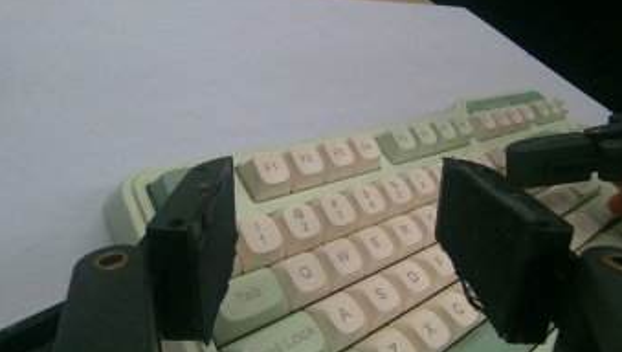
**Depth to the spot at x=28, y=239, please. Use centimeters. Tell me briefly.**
Relative to the camera, the spot at x=28, y=239 sits at a depth of 14.8 centimeters.

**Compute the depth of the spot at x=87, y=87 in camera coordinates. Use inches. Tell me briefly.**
From the viewpoint of this photo, the spot at x=87, y=87 is 8.6 inches away.

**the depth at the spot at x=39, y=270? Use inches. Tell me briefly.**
From where the picture was taken, the spot at x=39, y=270 is about 5.6 inches away.

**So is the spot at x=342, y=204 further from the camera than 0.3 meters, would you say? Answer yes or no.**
No.

